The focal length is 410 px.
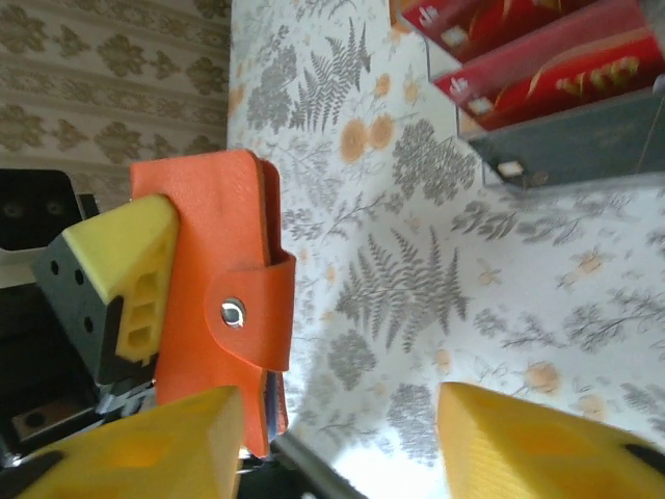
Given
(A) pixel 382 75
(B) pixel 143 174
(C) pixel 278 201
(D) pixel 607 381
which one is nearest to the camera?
(C) pixel 278 201

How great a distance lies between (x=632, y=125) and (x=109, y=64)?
73.1 centimetres

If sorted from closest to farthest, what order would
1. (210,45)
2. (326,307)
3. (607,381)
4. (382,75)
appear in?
(607,381) → (382,75) → (326,307) → (210,45)

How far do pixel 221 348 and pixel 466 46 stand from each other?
0.574 ft

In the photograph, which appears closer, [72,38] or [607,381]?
[607,381]

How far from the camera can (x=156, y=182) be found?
0.149 m

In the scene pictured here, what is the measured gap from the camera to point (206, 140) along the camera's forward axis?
0.738 m

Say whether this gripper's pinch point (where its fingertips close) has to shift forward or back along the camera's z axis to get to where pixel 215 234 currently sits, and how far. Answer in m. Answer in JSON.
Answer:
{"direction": "forward", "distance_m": 0.042}

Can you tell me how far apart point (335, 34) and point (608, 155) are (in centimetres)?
31.4

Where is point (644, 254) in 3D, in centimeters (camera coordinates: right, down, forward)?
(14.4, 0.2, 18.7)

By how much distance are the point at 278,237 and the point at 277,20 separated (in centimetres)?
48.9

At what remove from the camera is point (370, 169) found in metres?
0.359

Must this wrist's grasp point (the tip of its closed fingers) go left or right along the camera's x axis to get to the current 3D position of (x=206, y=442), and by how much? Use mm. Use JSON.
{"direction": "left", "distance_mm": 23}

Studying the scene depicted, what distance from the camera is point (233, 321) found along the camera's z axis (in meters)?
0.127

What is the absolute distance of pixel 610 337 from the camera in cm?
19.8

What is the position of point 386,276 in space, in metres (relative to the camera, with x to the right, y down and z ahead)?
(0.042, 0.022, 0.340)

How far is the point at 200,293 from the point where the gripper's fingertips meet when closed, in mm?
73

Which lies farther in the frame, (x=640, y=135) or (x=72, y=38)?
(x=72, y=38)

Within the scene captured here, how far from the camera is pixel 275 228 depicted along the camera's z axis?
13.1cm

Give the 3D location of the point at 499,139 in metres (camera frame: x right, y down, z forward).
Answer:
(0.081, -0.054, 0.201)

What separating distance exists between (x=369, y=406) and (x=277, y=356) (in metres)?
0.260

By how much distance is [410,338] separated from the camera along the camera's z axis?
1.030ft

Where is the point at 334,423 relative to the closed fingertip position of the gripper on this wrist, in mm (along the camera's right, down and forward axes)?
(-3, 138, 309)

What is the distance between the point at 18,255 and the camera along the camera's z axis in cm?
18.7

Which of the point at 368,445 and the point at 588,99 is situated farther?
the point at 368,445

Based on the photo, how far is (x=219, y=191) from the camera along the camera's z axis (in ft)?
0.427

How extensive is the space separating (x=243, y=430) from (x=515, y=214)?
0.207 meters
